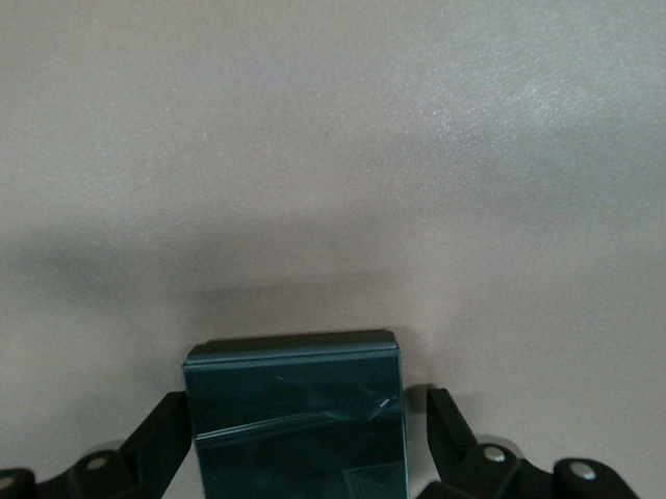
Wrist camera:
What's the depth of pixel (477, 460) in this frame? (Unit: inches) Round it. Answer in a sentence.
Its depth is about 4 inches.
What's the depth of the black phone at (293, 417) in this frame? (Unit: inches) Round it. Answer in a sentence.
Its depth is about 5 inches.
What's the depth of pixel (565, 364) in this frame? (Unit: inches) Round it. Answer in a sentence.
Its depth is about 6 inches.
